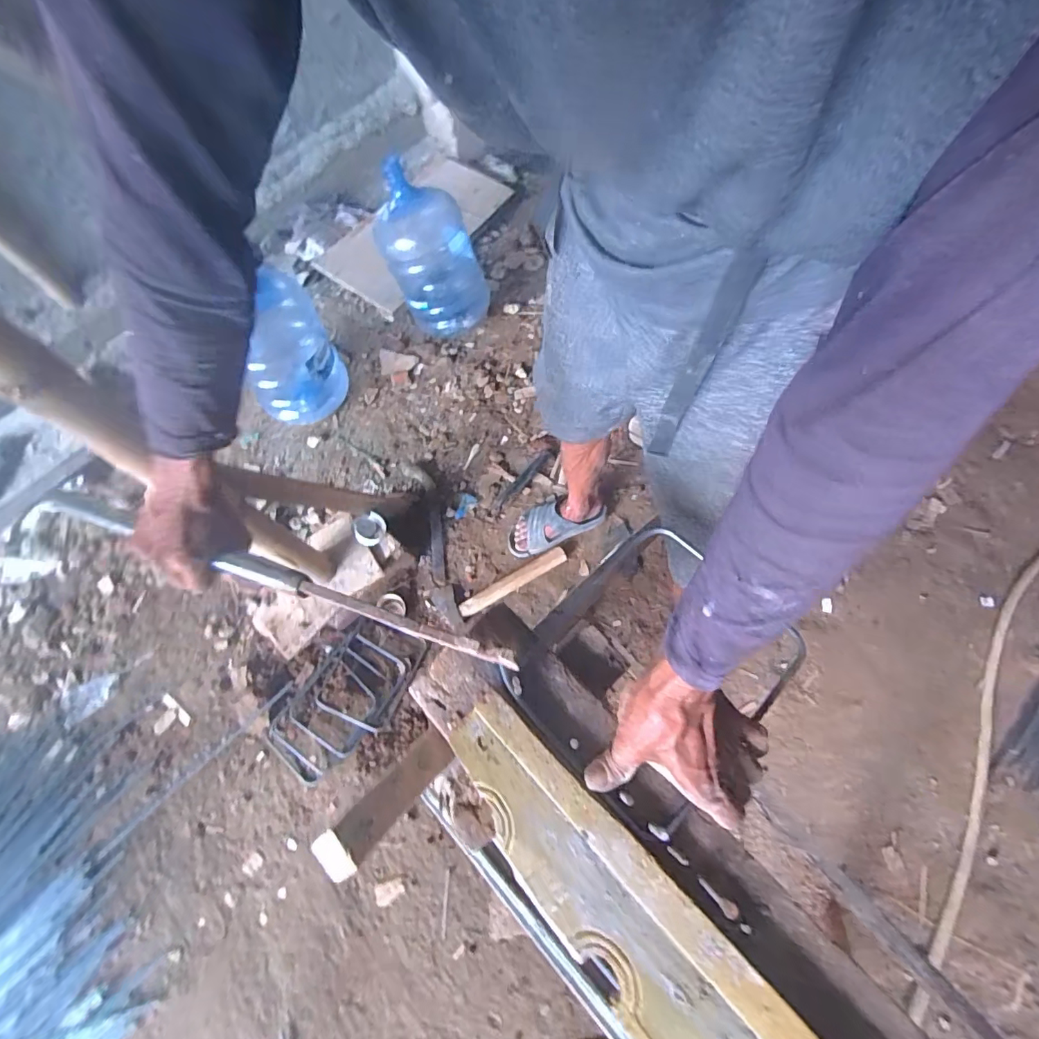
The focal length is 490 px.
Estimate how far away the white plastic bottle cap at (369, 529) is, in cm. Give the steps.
Opposite edges: (371, 511), (371, 547)
Physical span: about 8.7 cm
Span in pixels = 547 - 511 = 36 px
Distance from the camera = focal length * physical span / span in pixels = 490 * 8.7 / 36 = 118.4 cm
